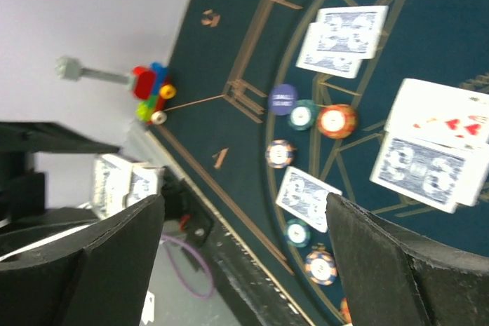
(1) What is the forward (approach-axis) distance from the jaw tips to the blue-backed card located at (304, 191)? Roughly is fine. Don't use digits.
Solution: Nineteen centimetres.
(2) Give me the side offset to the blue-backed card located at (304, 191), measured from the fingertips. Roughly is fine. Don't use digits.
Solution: Nine centimetres right.
